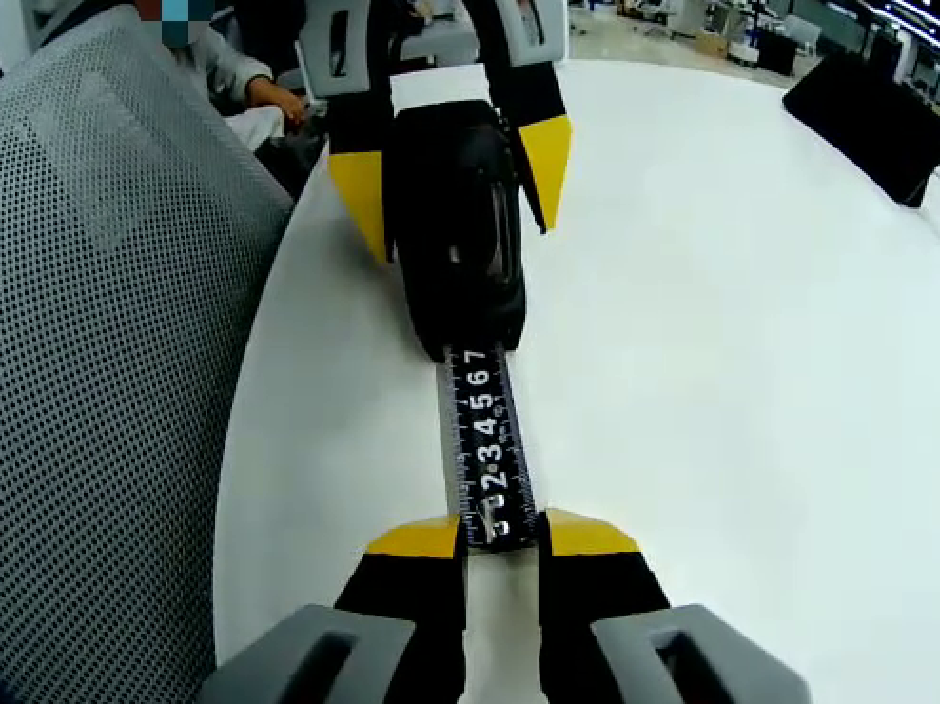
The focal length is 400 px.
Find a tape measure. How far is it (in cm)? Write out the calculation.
Location: (489, 459)
Edges: (454, 451), (520, 443)
Apparent size = sqrt((520 - 454)**2 + (451 - 443)**2) = 66 px
True size ~ 2.3 cm
Distance = focal length * true size / apparent size = 400 * 2.3 / 66 = 13.9 cm
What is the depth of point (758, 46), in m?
3.00
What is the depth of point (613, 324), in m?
0.17
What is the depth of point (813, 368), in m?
0.15
